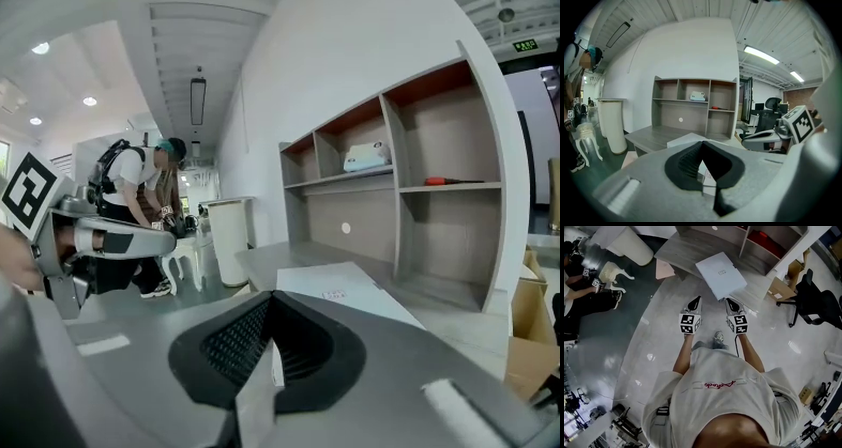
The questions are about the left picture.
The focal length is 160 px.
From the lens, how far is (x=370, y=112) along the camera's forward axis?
43.5 centimetres

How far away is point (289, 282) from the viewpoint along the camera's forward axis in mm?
418

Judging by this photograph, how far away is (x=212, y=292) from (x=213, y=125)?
333.9 centimetres

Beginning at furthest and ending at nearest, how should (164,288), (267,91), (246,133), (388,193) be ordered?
(246,133)
(164,288)
(267,91)
(388,193)

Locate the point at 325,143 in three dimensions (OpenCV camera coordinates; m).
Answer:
(0.191, -0.335, 0.622)

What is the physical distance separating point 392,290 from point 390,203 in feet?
0.955

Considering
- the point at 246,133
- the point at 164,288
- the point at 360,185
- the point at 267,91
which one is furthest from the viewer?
the point at 246,133

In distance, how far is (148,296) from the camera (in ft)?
3.821

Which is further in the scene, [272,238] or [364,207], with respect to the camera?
[272,238]

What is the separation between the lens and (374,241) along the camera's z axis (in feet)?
1.950

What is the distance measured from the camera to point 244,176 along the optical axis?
1.956 meters

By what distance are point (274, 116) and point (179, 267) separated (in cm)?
165.2

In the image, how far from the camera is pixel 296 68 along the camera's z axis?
2.474 feet

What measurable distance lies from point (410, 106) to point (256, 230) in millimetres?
1746

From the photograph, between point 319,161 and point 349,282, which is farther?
point 319,161

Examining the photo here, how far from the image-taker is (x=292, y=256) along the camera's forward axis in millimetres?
755

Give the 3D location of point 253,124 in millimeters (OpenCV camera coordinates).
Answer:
(-274, -1027, 1491)

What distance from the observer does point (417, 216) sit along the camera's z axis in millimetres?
426

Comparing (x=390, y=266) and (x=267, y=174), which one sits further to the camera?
(x=267, y=174)

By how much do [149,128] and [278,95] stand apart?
6.423 m

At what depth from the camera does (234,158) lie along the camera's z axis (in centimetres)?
226.6

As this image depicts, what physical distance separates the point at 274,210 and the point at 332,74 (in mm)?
1045

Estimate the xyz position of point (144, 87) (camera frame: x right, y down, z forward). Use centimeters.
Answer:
(-173.6, -173.6, 128.5)
